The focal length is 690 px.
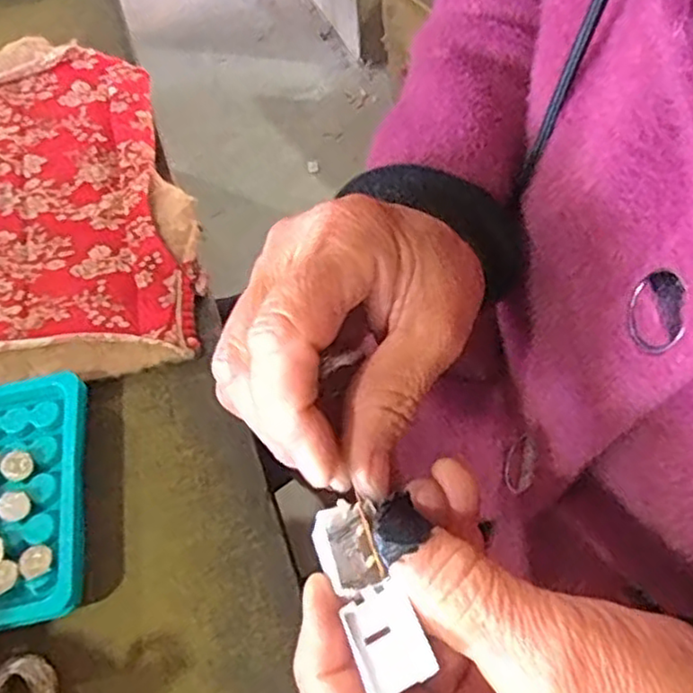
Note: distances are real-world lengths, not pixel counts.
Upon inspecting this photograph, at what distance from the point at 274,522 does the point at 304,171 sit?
1050 millimetres

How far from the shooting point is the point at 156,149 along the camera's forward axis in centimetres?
37.3

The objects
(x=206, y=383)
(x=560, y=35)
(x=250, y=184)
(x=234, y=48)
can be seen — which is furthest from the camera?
(x=234, y=48)

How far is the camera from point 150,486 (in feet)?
0.967

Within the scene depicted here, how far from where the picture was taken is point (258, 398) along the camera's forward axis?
212 mm

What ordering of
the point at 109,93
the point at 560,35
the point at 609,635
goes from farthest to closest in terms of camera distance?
the point at 109,93 > the point at 560,35 > the point at 609,635

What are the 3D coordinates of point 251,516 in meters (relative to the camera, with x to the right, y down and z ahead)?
(-0.037, 0.067, 0.285)

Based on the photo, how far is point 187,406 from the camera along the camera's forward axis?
310 mm

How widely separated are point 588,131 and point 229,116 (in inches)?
46.43

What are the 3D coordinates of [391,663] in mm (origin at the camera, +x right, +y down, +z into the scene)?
(12, 84, 190)

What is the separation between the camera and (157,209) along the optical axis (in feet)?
1.145

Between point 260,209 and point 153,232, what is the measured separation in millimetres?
896

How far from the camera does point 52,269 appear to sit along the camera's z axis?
341 mm

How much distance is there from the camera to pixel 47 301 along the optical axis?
12.93 inches

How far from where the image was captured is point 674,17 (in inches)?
5.95

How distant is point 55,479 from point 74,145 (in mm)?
188

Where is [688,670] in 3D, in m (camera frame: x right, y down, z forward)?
(0.087, 0.082, 0.176)

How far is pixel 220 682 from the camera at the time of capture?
260 mm

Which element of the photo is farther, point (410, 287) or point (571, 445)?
point (571, 445)

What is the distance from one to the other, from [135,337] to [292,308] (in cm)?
13.6

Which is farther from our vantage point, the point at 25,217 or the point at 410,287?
the point at 25,217

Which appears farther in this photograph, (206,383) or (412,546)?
(206,383)

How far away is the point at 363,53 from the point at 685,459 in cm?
132.2
